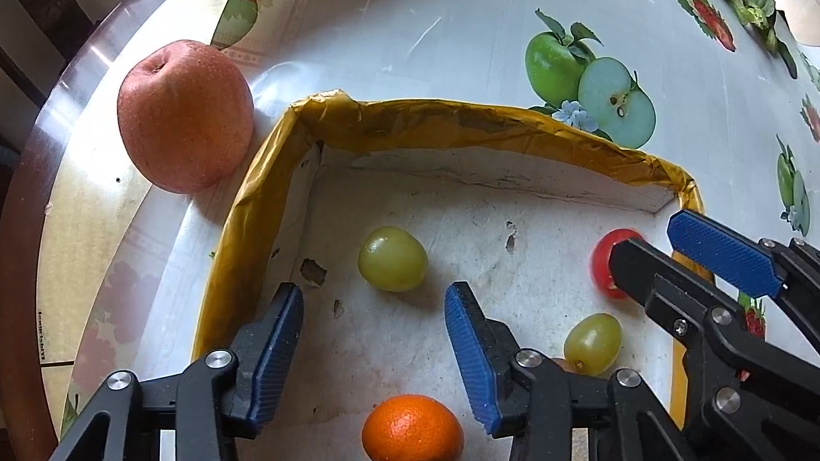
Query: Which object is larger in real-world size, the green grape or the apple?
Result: The apple.
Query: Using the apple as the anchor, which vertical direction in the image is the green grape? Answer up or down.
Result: Down.
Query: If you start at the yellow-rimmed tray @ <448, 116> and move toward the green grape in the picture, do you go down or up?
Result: Down.
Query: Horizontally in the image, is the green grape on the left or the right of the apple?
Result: Right.
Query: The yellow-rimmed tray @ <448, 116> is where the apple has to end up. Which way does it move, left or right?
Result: Right.
